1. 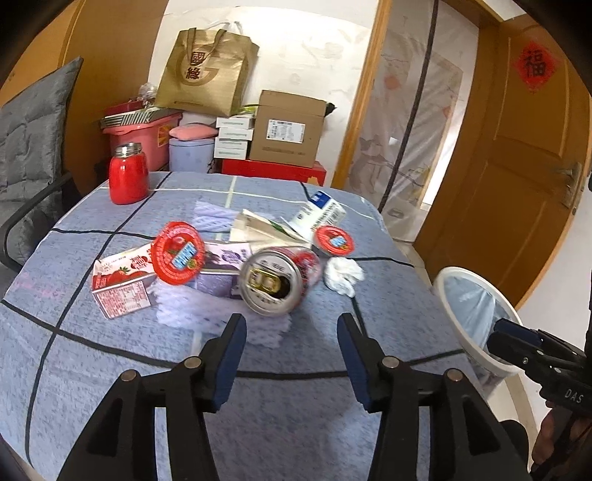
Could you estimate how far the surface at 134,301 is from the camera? 166 millimetres
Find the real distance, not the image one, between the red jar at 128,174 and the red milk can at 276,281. 341 millimetres
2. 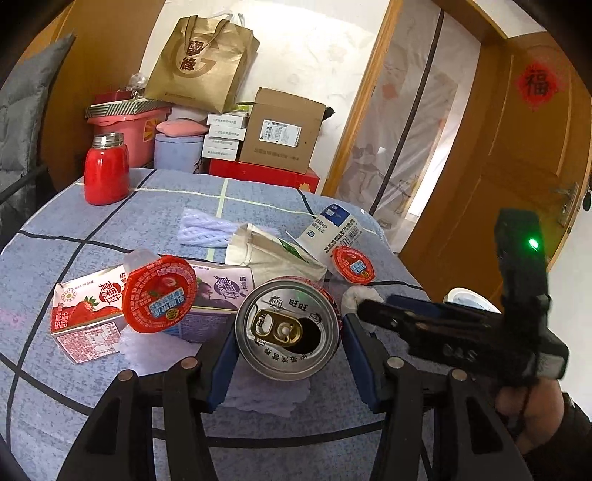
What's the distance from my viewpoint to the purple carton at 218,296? 147 millimetres
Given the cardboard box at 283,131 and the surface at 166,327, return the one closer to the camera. The surface at 166,327
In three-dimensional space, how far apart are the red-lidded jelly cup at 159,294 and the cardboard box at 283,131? 721 millimetres
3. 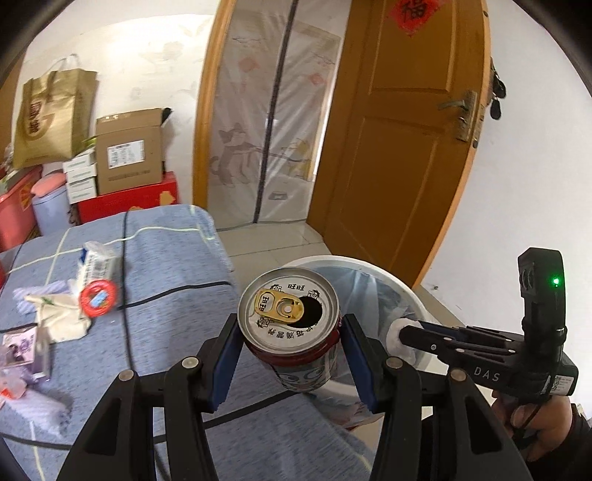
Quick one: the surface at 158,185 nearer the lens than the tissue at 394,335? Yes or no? No
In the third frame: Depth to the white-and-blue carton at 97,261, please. 180 millimetres
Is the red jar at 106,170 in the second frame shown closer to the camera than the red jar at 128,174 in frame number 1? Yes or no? Yes
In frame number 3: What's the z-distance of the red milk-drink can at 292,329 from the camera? 99 millimetres
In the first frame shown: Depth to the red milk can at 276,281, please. 160 millimetres
